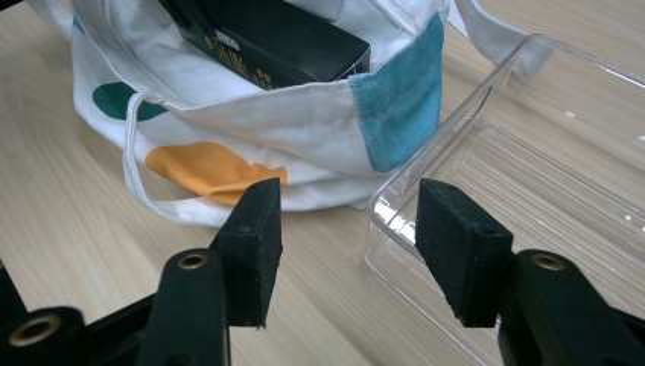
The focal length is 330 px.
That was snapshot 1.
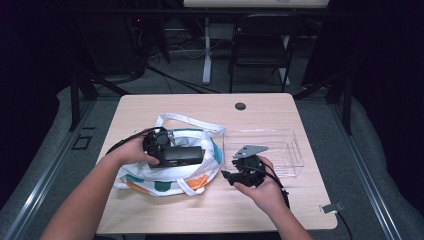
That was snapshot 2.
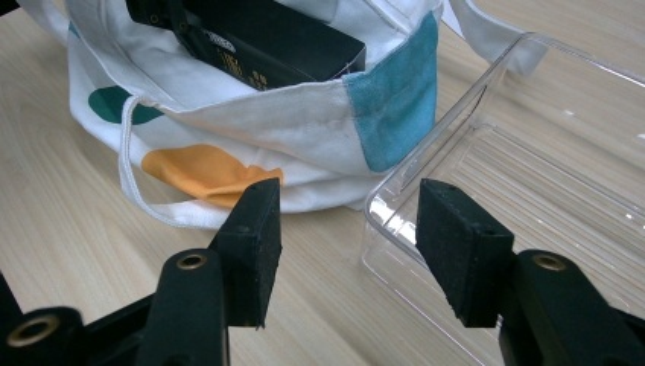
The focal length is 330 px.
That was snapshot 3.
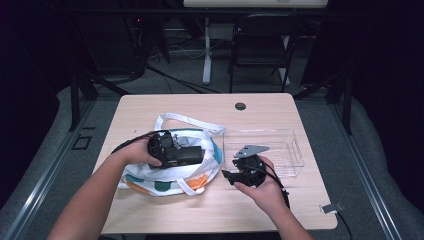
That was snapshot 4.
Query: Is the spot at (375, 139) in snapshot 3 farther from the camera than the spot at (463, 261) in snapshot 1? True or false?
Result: true
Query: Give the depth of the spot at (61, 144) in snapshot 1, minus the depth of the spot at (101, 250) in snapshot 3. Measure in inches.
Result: 1.8 inches
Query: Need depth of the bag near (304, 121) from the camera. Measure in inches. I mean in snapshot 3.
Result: 6.7 inches
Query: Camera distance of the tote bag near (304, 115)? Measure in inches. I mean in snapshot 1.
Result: 6.6 inches
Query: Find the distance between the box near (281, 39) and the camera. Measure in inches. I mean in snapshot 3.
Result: 9.0 inches
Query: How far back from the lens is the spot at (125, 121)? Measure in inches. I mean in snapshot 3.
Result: 7.0 inches
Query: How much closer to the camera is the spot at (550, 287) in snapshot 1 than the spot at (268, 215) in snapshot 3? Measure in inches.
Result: 0.9 inches
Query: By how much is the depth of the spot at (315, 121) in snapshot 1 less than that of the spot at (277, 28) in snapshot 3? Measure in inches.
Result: 2.5 inches
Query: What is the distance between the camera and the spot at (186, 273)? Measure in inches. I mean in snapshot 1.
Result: 2.6 inches
